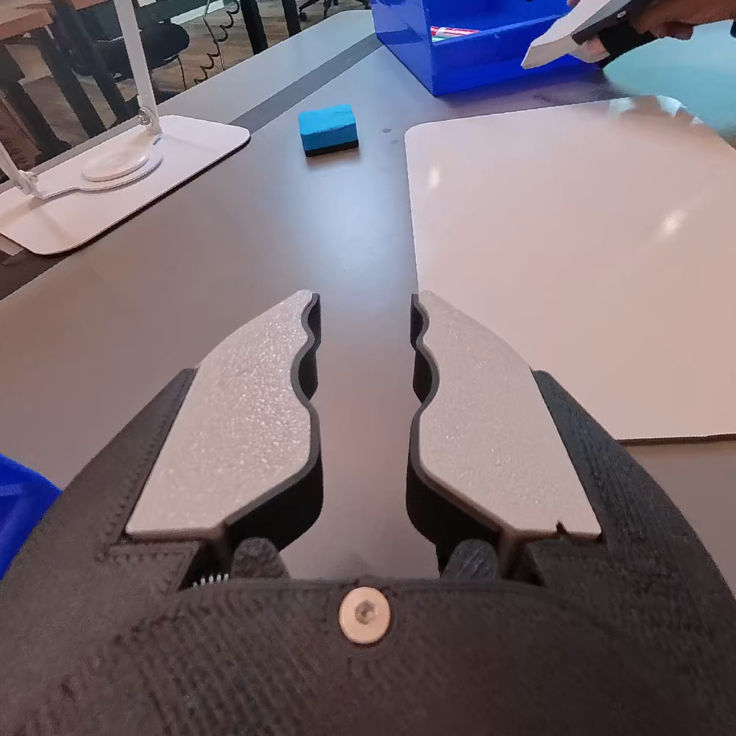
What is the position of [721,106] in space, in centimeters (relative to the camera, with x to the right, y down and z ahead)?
(28.8, -21.5, 32.5)

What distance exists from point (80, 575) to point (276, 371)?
1.85 inches

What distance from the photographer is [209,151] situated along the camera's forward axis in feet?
1.288

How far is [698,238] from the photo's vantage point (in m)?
0.240

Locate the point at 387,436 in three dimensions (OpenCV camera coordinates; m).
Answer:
(0.008, 0.029, 0.194)

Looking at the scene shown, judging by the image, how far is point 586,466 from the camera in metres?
0.075

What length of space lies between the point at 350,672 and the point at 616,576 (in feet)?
0.124

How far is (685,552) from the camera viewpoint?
6.4 centimetres

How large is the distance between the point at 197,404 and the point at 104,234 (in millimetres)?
324

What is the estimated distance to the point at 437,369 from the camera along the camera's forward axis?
95 millimetres

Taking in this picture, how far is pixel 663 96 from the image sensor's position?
13.64 inches

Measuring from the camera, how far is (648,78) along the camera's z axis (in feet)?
1.222

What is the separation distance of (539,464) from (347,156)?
1.156 ft

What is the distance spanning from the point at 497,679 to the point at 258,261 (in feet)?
0.895

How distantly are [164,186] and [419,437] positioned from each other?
1.251 feet

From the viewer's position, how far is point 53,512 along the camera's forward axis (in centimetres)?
6.7

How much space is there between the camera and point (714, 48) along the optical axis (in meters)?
0.395

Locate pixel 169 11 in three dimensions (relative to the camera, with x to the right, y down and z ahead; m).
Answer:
(-0.774, -1.392, 1.509)
